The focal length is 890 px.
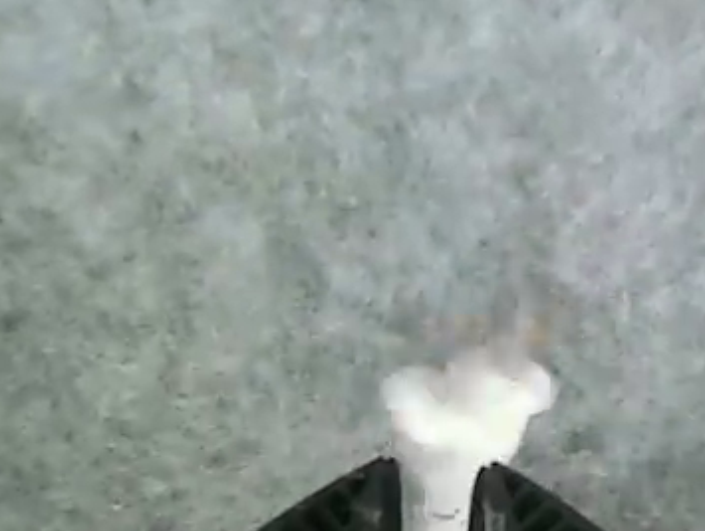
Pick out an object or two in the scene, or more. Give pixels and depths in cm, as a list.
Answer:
- white plug [467,412]: 13.9 cm

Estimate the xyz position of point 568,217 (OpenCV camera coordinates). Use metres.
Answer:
(0.032, -0.007, 0.132)

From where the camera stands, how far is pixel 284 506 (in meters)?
0.151

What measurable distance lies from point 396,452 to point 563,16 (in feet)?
0.231

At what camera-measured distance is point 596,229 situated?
13.2cm

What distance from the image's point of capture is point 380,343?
14.0 cm

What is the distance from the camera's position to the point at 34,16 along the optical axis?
12.7 cm

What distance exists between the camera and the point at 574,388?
14.1 cm

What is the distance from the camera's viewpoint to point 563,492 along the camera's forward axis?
148 millimetres

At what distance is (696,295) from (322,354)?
0.059m

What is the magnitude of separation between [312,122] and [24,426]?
0.067 m

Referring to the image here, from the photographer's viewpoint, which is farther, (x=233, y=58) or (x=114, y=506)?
(x=114, y=506)

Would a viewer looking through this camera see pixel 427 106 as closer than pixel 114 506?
Yes

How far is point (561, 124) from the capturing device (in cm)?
12.7

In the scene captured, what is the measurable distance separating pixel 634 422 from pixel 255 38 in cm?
8.3

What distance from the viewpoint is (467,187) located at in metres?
0.131

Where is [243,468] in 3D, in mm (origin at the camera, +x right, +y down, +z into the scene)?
(-18, 33, 149)

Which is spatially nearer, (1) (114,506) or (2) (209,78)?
(2) (209,78)
